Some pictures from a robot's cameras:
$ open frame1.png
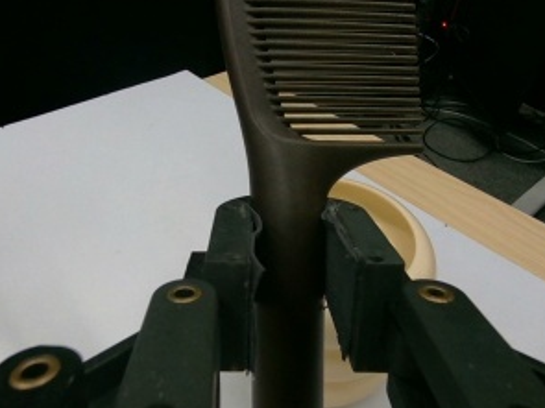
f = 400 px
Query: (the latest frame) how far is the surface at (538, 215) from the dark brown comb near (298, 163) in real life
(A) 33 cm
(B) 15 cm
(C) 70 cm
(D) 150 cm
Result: D
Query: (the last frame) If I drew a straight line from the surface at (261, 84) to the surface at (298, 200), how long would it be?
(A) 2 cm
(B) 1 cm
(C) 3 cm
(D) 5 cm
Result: C
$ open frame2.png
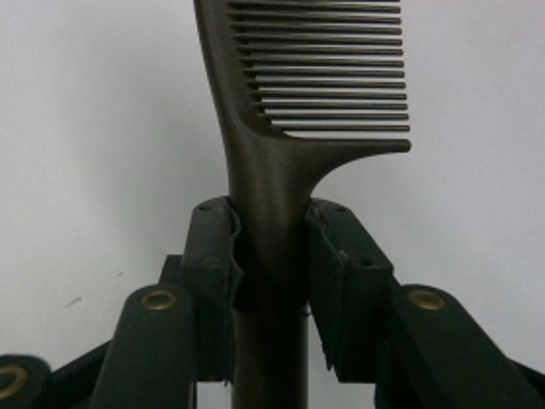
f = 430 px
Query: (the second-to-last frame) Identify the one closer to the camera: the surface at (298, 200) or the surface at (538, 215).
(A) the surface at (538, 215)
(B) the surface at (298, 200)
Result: B
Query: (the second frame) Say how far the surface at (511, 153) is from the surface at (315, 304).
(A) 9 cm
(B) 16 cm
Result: B
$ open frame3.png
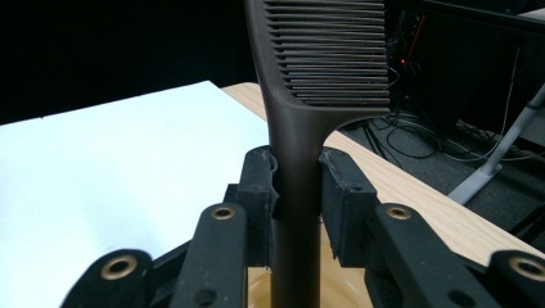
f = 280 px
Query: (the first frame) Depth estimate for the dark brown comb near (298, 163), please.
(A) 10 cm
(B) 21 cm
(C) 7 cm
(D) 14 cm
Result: A
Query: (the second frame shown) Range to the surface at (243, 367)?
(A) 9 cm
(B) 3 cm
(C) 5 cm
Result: A
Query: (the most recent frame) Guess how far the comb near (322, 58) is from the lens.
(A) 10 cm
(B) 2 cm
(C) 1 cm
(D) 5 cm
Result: A
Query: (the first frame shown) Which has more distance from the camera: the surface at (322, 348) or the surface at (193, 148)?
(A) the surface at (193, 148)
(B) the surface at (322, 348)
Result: A
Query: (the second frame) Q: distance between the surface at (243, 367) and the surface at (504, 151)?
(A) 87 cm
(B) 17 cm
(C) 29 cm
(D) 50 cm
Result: B
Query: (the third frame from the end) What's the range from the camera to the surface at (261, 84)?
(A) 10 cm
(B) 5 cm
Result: A
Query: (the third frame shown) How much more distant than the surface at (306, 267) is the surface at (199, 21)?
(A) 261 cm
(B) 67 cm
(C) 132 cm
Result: B
